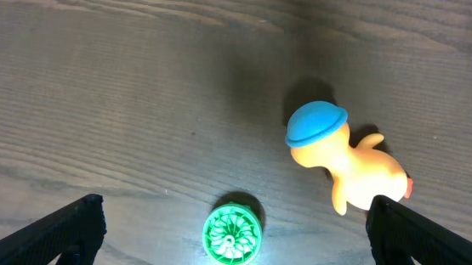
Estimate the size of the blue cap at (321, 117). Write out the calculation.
Physical span ≈ 4.7 cm
Opposite edges: (287, 135), (341, 108)
Span in the image = sqrt((341 - 287)^2 + (135 - 108)^2) = 60 px
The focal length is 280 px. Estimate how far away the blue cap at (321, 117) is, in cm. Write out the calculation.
Depth = focal length * physical span / span in the image = 280 * 4.7 / 60 = 21.9 cm
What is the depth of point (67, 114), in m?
0.297
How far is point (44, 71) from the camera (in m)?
0.308
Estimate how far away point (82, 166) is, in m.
0.286
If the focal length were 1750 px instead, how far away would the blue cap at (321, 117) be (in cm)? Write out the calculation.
Depth = focal length * physical span / span in the image = 1750 * 4.7 / 60 = 137.1 cm
